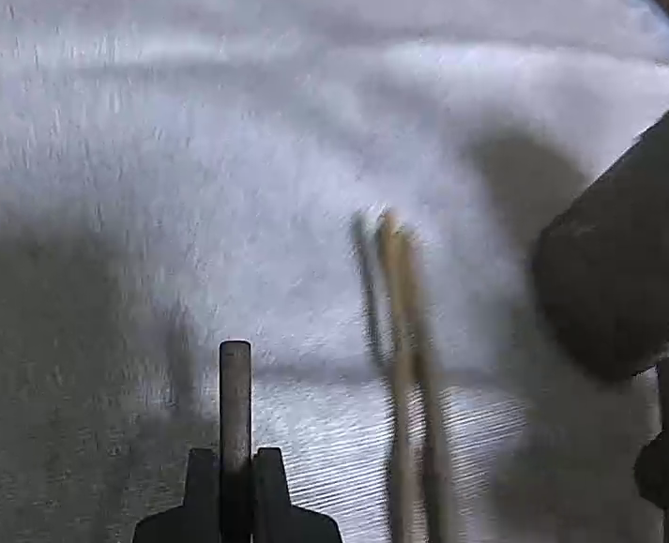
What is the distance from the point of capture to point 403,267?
20.4 centimetres

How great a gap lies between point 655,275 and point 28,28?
25.7cm

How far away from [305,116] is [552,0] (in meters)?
0.274

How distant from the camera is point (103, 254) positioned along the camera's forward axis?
0.556 ft

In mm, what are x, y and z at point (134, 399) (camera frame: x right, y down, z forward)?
(-56, 36, 152)

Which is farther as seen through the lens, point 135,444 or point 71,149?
point 71,149

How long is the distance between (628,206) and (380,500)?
12.2 cm

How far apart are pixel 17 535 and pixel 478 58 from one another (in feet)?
0.974

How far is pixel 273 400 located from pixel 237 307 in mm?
32

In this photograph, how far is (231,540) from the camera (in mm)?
105

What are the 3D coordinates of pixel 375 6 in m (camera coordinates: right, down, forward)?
(0.027, -0.141, 0.285)

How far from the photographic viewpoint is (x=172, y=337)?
165mm

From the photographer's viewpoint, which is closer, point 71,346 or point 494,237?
point 71,346

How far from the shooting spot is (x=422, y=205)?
0.223 metres

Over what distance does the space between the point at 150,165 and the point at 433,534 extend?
0.154 metres

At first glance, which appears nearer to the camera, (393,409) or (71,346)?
(71,346)

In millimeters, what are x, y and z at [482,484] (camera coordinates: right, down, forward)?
(51, 68, 177)

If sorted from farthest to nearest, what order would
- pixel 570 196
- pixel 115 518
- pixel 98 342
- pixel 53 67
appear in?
pixel 570 196
pixel 53 67
pixel 98 342
pixel 115 518

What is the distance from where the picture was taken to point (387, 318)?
193 mm

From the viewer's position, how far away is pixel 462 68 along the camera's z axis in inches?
11.02

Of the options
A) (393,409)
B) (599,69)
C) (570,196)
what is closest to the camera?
(393,409)

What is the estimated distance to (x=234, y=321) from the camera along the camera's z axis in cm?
17.4

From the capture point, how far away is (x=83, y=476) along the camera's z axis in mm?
137
